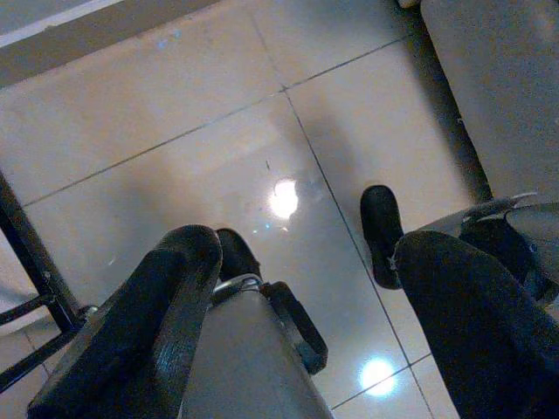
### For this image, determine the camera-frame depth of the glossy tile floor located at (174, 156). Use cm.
Approx. 59.2cm.

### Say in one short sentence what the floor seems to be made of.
The floor seems to be made of smooth, glossy tiles.

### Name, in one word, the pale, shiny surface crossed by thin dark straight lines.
Floor

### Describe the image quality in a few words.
Grainy and slightly soft, with bright glare spots.

